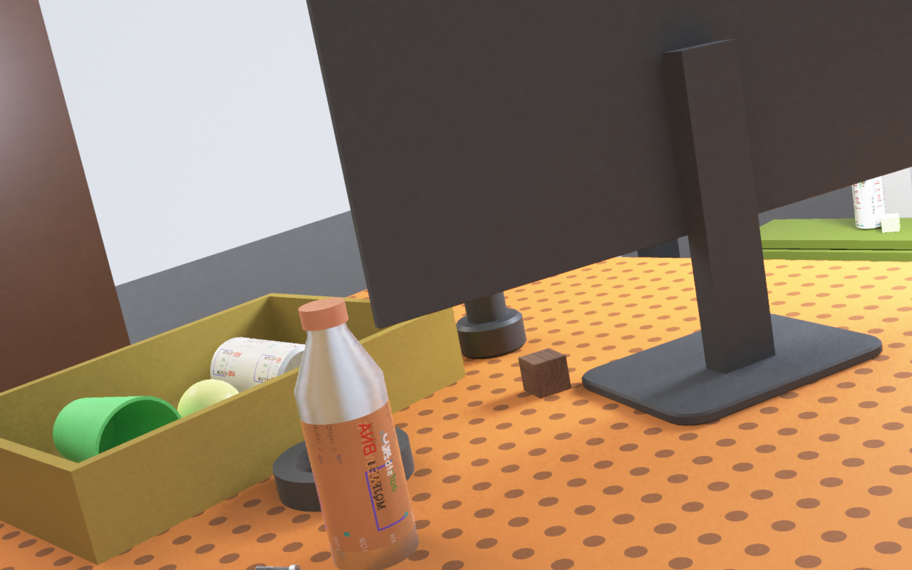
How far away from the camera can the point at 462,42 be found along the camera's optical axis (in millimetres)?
785

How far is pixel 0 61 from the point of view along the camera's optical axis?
226.4 cm

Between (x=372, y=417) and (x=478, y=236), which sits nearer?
(x=372, y=417)

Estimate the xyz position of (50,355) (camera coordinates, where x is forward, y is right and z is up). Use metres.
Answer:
(2.362, -0.895, -0.155)

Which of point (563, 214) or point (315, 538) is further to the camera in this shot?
point (563, 214)

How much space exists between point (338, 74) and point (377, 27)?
0.044m

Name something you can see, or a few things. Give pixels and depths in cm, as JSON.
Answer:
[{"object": "bottle", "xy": [352, 444], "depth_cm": 67.7}]

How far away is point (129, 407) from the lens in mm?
948

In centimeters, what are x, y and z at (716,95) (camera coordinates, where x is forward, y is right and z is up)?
(85.8, 20.9, 15.2)

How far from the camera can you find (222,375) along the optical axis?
1061 mm

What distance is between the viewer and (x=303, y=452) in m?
0.870

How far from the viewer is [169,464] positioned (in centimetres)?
82.6

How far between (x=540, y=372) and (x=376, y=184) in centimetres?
26.8

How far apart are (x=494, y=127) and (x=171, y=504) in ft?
1.253

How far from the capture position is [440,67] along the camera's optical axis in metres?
0.780

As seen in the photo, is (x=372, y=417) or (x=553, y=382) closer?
(x=372, y=417)

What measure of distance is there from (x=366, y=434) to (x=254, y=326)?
571 millimetres

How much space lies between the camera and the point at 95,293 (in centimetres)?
243.0
